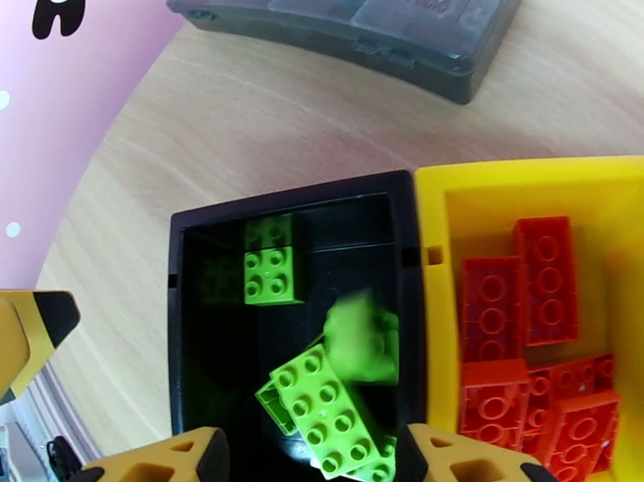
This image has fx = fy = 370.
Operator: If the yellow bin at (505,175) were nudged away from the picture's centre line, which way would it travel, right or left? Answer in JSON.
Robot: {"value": "right"}
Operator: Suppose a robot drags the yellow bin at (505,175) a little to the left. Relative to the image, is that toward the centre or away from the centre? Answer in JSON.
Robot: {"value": "toward the centre"}
